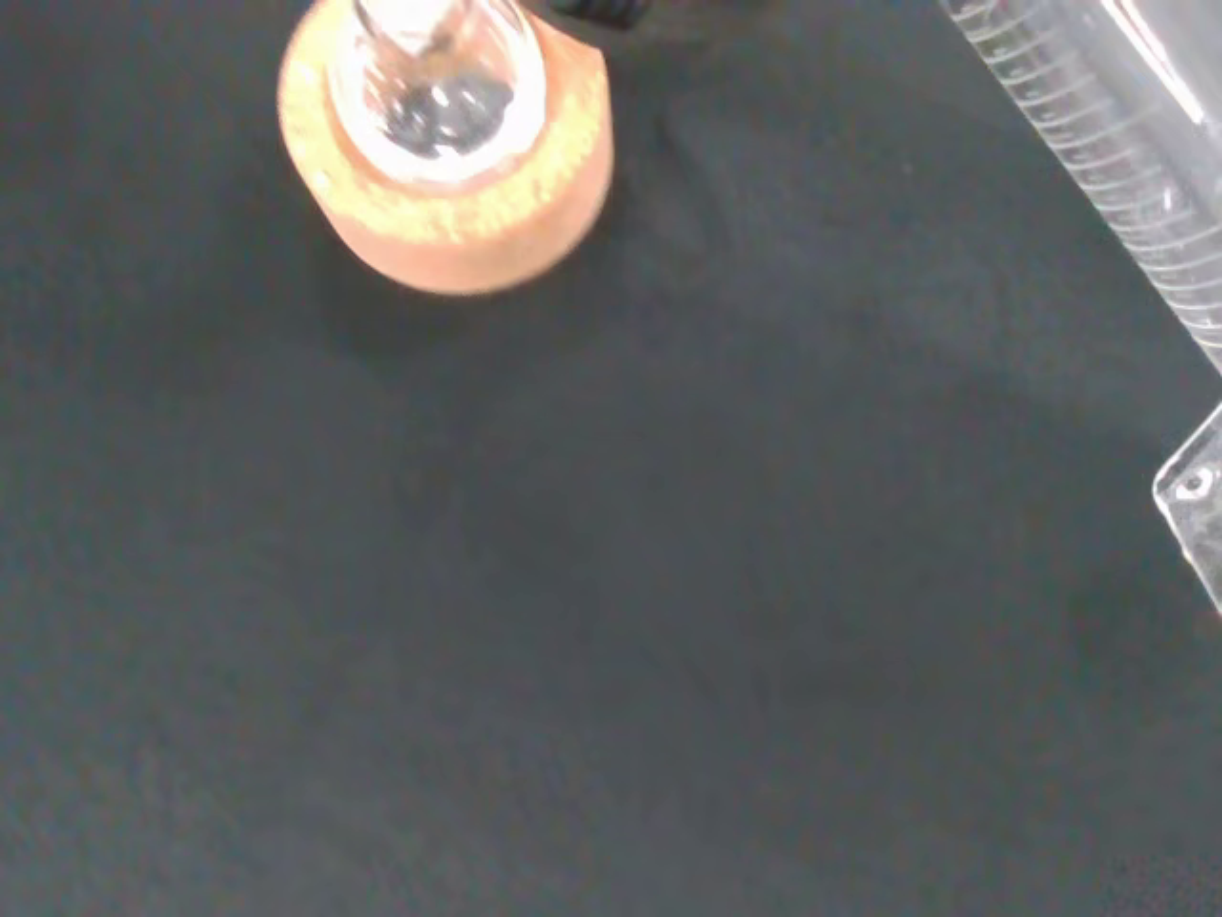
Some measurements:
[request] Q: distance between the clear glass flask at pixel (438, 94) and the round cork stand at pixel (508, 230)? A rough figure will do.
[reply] 3 cm or so.
